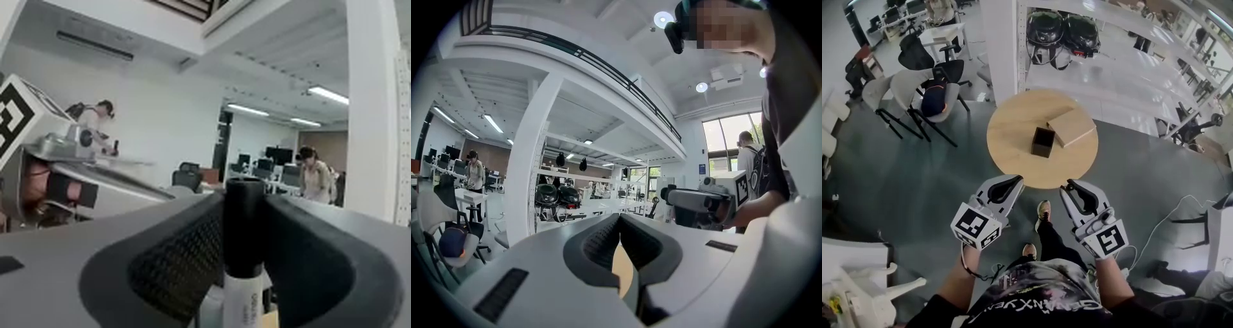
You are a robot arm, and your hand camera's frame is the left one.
> Give me the depth of pixel (x=42, y=49). I need it in meters. Digits only.
3.27
> Report the depth value at the black cap near (x=243, y=230). I need it in meters. Digits only.
0.11
> camera to pixel (x=255, y=105) distance pls
I need it in meters. Digits only.
5.09
